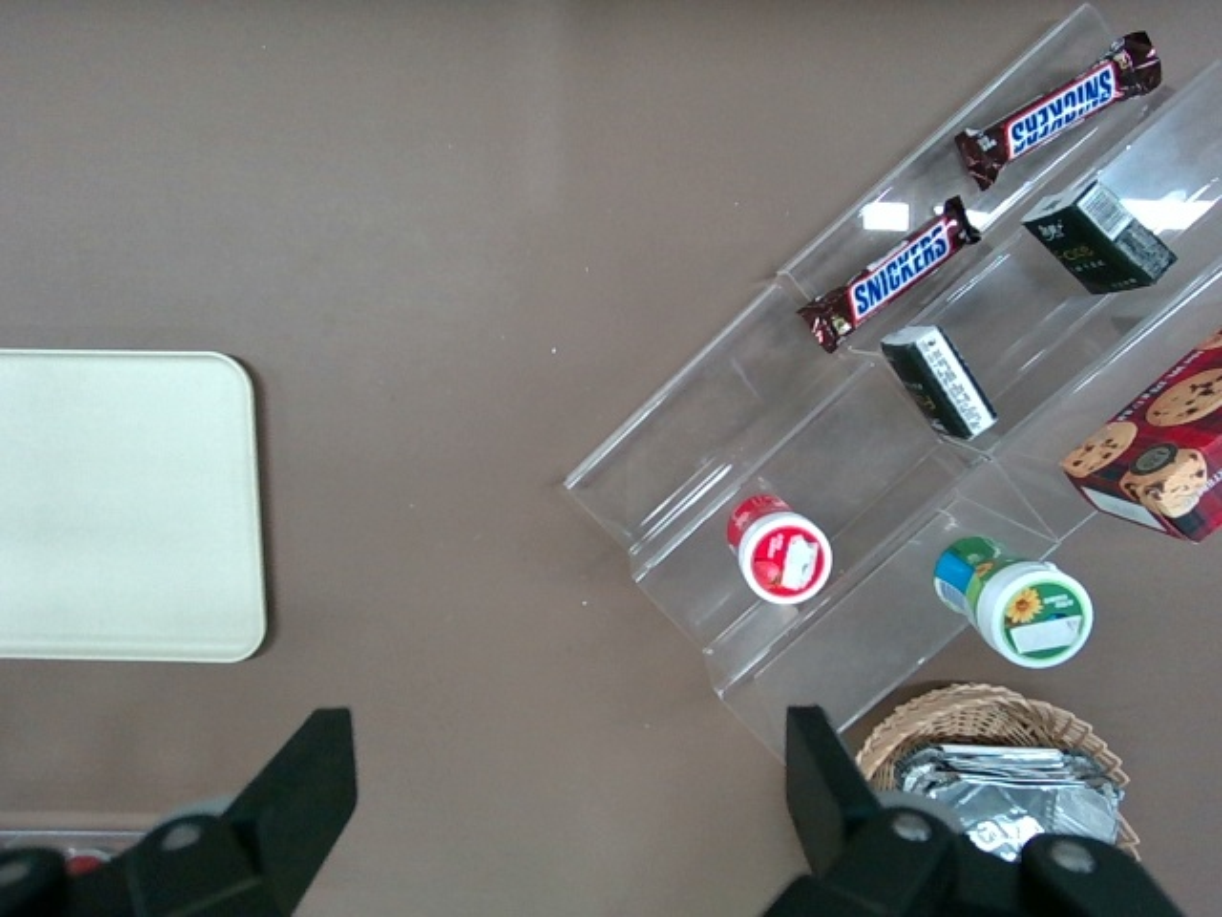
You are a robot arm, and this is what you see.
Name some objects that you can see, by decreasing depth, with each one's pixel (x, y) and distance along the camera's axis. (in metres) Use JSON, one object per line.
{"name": "wicker basket", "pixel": [963, 713], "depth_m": 0.613}
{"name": "clear plastic tray", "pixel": [760, 405], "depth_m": 0.597}
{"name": "chocolate bar", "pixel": [837, 314], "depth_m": 0.507}
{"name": "chocolate bar", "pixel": [928, 365], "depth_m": 0.436}
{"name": "red and white container", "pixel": [783, 556], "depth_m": 0.408}
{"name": "green lidded white container", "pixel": [1033, 614], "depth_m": 0.379}

